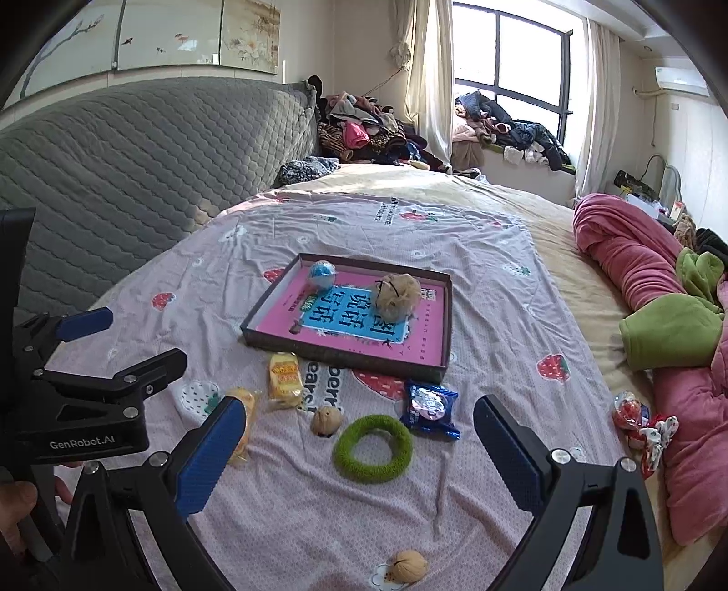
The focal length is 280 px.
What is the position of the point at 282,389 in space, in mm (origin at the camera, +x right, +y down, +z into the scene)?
(-93, 86, 316)

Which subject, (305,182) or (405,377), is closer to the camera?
(405,377)

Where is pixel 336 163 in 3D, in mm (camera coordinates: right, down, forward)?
(-143, -878, 1415)

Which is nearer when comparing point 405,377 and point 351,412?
point 351,412

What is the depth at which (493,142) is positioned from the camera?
6.935ft

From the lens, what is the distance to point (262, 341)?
1.291 feet

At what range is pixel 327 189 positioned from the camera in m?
1.076

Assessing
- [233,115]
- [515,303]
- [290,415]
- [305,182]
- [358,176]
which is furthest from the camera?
[358,176]

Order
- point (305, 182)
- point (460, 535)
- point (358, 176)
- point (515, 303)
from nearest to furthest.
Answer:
1. point (460, 535)
2. point (515, 303)
3. point (305, 182)
4. point (358, 176)

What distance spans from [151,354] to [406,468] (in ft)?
1.358

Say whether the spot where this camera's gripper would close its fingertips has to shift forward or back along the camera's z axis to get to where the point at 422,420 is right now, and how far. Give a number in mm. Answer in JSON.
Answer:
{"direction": "forward", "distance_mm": 159}

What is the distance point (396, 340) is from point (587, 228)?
30.38 inches

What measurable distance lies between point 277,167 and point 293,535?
1.412m

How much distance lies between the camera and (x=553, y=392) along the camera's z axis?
324 millimetres

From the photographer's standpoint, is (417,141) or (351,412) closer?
(351,412)

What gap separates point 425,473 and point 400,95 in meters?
2.770

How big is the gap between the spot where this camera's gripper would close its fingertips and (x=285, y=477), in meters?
0.190

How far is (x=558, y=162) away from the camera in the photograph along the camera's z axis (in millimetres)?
1945

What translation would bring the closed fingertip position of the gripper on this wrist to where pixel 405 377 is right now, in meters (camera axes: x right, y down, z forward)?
(0.057, 0.043, 0.234)

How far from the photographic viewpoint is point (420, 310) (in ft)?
1.538

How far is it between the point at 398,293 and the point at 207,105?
101.4 centimetres

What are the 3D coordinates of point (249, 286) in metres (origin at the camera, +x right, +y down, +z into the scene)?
(-0.221, -0.062, 0.521)

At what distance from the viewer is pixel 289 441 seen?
28.4 centimetres

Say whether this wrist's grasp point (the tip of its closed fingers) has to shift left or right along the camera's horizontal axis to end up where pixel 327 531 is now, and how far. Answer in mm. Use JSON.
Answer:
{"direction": "left", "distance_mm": 33}

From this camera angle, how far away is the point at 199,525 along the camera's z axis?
185 millimetres

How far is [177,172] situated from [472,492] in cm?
105.6

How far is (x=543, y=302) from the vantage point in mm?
491
